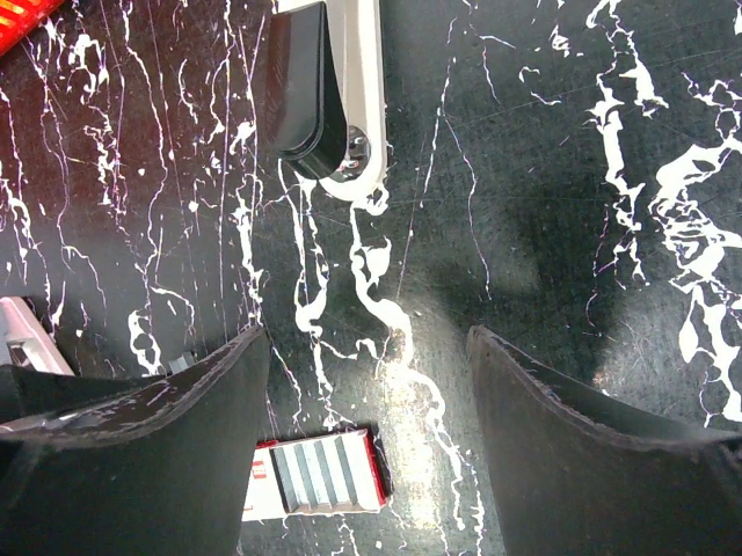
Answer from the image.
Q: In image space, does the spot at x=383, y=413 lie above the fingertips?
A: no
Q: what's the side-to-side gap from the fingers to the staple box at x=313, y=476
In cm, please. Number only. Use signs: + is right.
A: -3.2
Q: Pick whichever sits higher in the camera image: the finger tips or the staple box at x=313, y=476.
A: the finger tips
